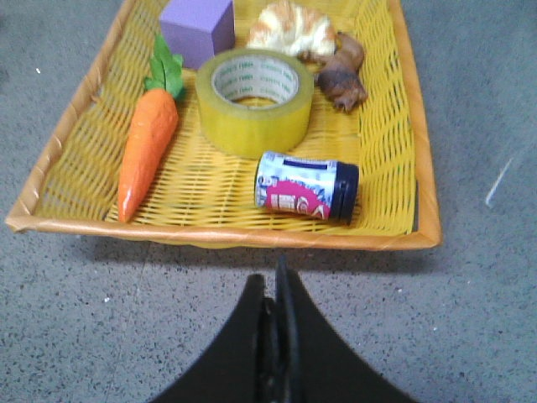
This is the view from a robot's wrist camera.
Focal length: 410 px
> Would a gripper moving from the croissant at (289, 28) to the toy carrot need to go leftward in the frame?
Yes.
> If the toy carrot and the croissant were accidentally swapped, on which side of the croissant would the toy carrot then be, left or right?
Right.
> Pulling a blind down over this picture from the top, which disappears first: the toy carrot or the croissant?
The croissant.
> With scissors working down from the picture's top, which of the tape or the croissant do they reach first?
The croissant.
